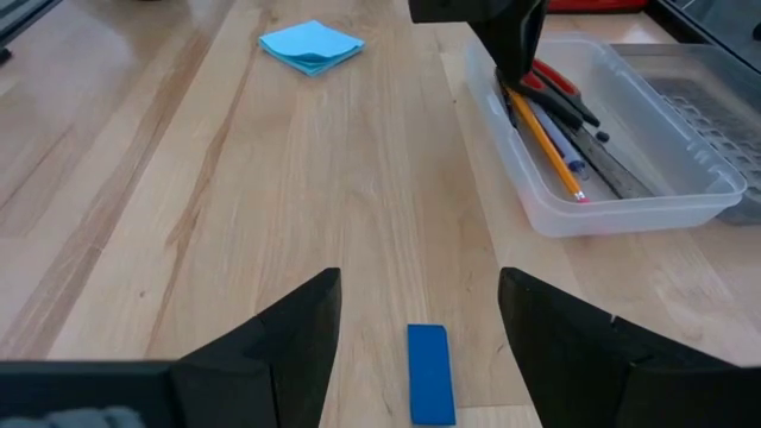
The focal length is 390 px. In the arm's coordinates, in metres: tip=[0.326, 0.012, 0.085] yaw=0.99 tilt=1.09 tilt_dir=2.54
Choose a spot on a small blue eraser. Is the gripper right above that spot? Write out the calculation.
Small blue eraser: at (431, 371)
Going straight down, the gripper lands at: (395, 394)
Error right in the image ≈ 0.017 m
Error up in the image ≈ 0.009 m
Image right, in the arm's axes = (cos(yaw), sin(yaw)) = (cos(0.99), sin(0.99)) = (0.549, 0.836)
Image up, in the arm's axes = (-sin(yaw), cos(yaw)) = (-0.836, 0.549)
Move = error right · image right + error up · image up = 0.017 · (0.549, 0.836) + 0.009 · (-0.836, 0.549) = (0.002, 0.019) m
Target = tip + move = (0.326, 0.012) + (0.002, 0.019) = (0.328, 0.031) m
Length of the move = √(0.002² + 0.019²) = 0.019 m
Lined up (within 0.02 m)? 0.019 < 0.02, so yes
